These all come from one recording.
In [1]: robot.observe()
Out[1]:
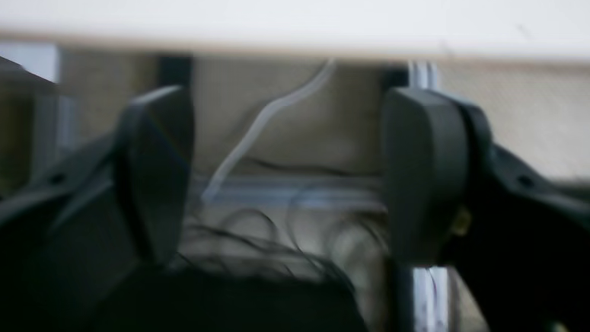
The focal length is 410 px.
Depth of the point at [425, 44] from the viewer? Estimated at 181 mm.
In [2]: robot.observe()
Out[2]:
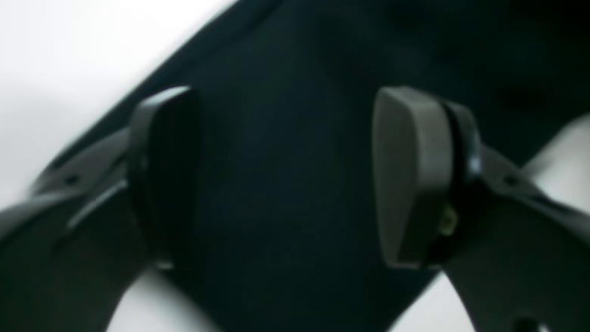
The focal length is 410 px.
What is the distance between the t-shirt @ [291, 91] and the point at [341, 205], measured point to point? Approximately 65 mm.
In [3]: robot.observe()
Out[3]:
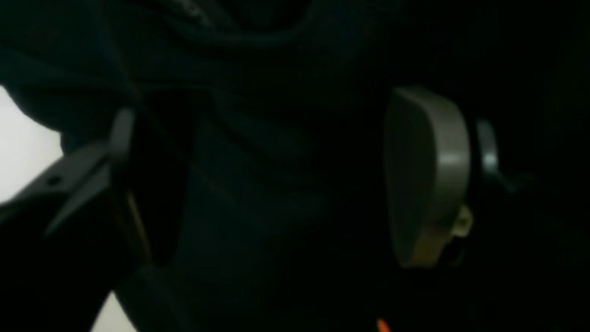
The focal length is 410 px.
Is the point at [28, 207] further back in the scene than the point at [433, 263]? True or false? false
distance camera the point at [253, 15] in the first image 183 mm or so.
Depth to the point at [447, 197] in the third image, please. Approximately 79 mm.
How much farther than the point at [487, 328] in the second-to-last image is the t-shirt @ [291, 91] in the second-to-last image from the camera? Close to 131 mm.
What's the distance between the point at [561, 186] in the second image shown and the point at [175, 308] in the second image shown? About 239 mm.
